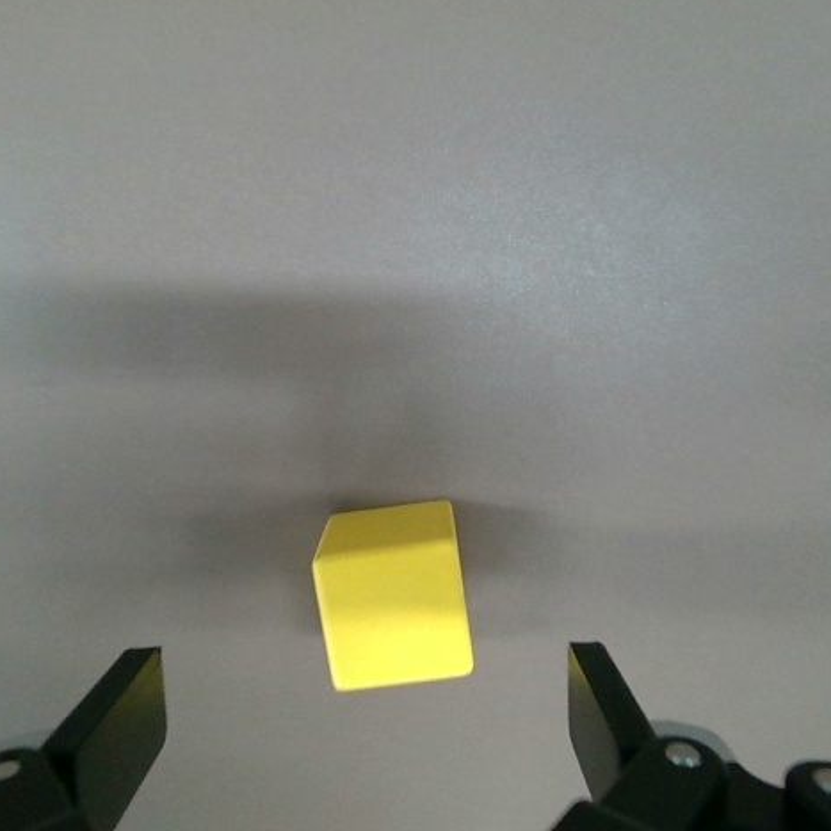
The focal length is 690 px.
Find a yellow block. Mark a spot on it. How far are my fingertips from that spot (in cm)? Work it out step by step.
Where the fingertips would meet: at (366, 657), depth ~ 16.4 cm
Yellow block: at (385, 563), depth ~ 22.6 cm
Forward = object depth - fingertip depth = 22.6 - 16.4 = 6.2 cm
Right of the fingertips ~ 0.2 cm
Down from the fingertips ~ -0.8 cm
Total distance = sqrt(forward**2 + right**2 + down**2) = sqrt(6.2**2 + 0.2**2 + (-0.8)**2) = 6.3 cm
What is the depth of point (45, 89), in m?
0.25
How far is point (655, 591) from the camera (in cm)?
27.5
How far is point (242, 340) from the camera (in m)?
0.26
